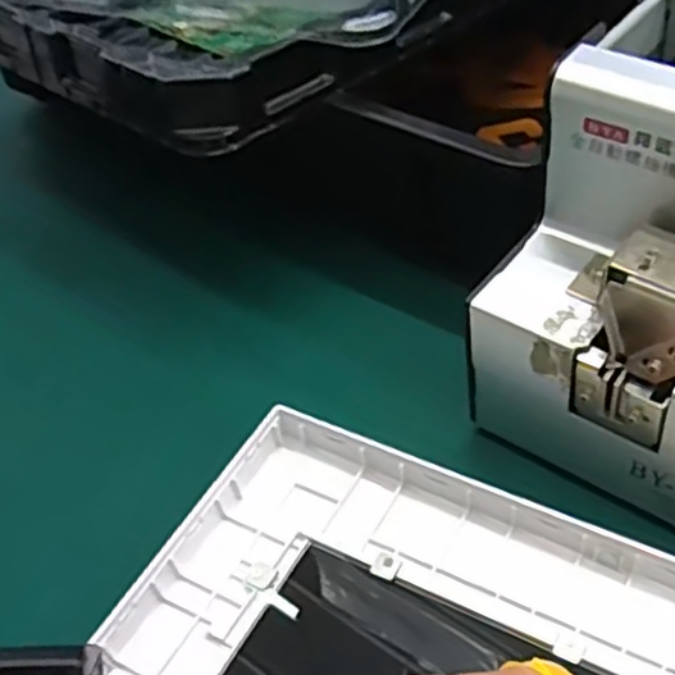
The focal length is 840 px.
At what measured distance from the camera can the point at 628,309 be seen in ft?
0.933

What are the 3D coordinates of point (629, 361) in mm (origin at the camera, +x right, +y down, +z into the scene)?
(103, 9, 287)

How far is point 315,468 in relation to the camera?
0.360m

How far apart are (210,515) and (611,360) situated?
0.549ft

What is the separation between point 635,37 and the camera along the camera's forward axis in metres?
0.335

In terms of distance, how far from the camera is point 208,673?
0.983ft

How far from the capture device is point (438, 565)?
0.314 metres

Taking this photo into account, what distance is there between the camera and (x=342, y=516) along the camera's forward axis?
33.5 centimetres

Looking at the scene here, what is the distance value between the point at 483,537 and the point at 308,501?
0.074m

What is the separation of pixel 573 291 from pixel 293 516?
0.466 ft

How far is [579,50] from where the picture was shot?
304 millimetres

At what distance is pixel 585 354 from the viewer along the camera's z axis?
0.295 metres

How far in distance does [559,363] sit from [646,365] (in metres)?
0.032

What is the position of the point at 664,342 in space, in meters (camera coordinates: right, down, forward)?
(0.112, 0.002, 0.278)

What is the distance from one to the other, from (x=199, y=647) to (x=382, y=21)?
0.927 ft

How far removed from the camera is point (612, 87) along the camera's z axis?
0.959ft

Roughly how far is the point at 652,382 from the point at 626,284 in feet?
0.115

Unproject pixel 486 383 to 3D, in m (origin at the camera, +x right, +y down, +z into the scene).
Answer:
(0.063, 0.020, 0.347)
